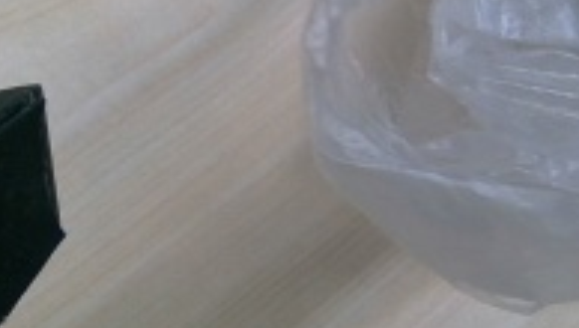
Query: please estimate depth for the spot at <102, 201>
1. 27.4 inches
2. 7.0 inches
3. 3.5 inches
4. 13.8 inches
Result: 2.
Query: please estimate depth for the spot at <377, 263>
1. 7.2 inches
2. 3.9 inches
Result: 1.
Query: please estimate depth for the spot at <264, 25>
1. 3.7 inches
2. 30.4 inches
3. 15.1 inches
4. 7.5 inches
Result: 4.
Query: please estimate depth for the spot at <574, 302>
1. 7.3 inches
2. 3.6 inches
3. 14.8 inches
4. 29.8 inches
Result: 1.
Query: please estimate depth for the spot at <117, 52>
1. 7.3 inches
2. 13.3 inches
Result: 1.
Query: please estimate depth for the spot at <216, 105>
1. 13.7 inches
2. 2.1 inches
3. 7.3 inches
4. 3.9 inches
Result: 3.
